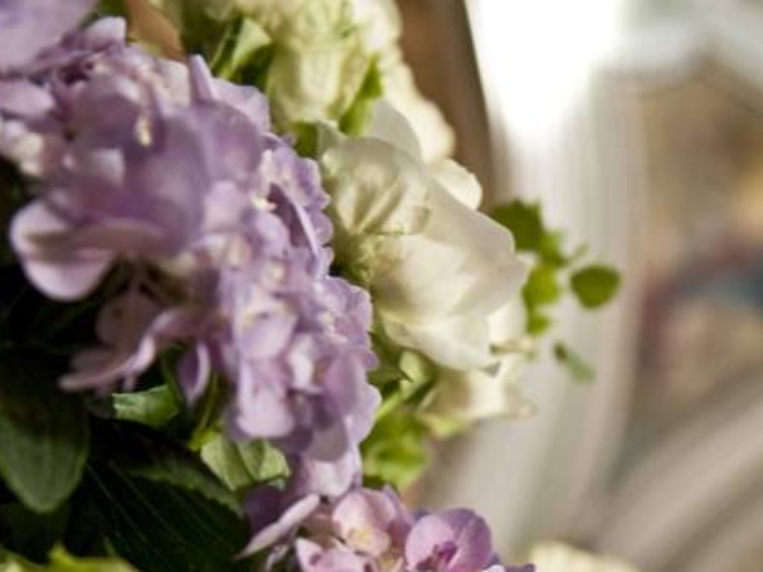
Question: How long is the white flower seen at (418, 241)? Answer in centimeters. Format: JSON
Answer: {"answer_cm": 6.7}

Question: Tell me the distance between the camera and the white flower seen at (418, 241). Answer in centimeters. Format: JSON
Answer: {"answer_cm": 61.5}

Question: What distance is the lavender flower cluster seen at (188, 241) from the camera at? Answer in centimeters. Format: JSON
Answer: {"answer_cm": 52.6}

